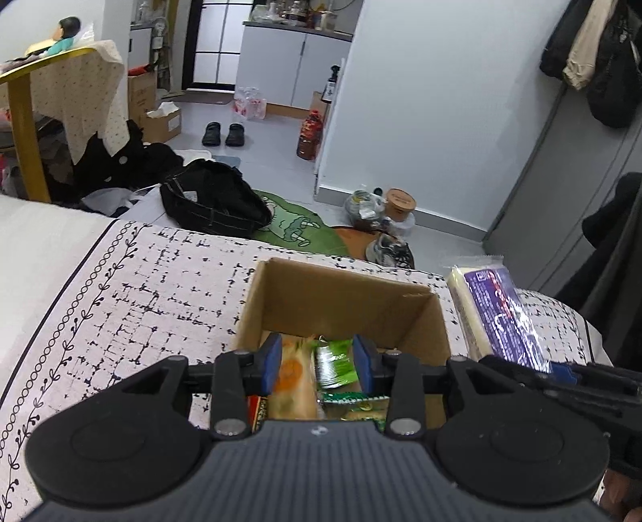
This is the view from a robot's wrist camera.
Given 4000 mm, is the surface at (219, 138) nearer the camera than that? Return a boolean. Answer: true
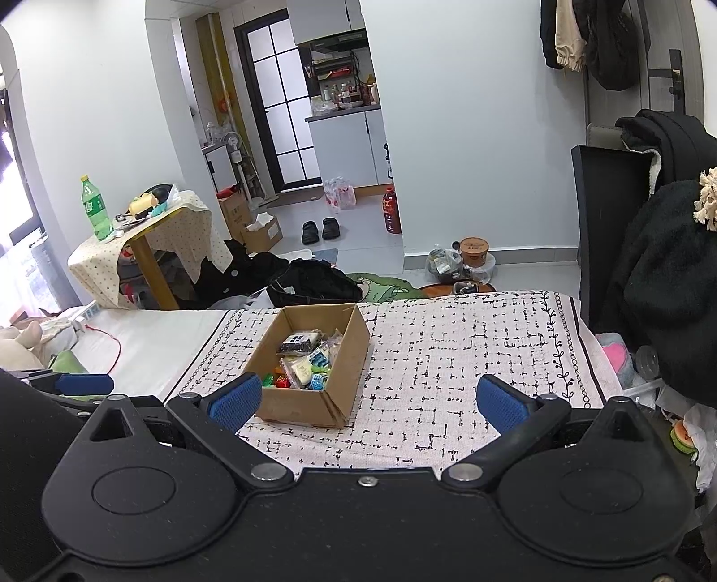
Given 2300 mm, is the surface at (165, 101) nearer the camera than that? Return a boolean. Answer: true
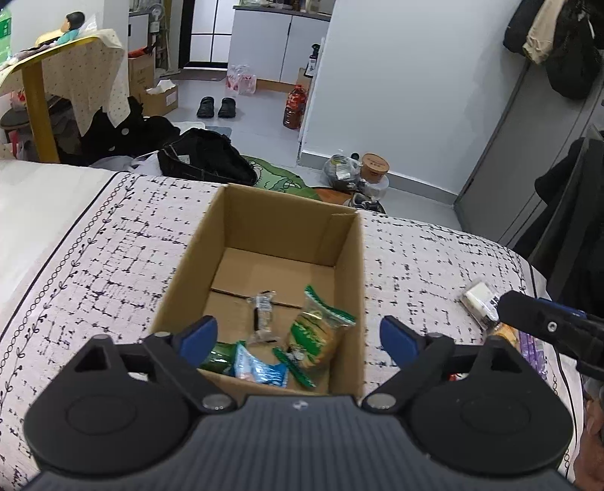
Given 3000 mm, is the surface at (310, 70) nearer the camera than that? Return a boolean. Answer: true
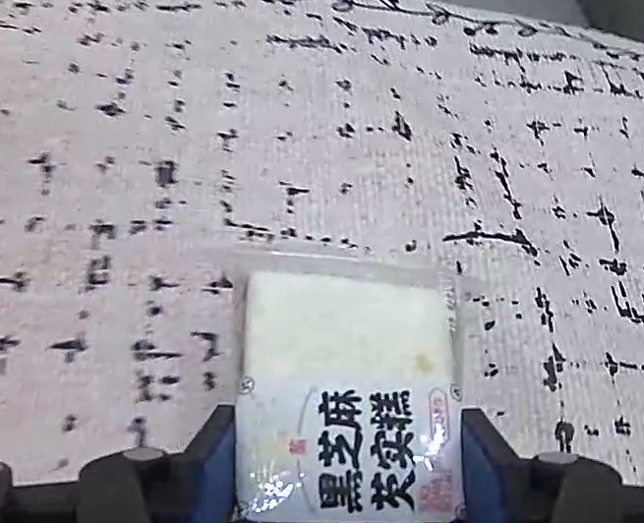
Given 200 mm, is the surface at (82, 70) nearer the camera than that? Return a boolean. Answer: false
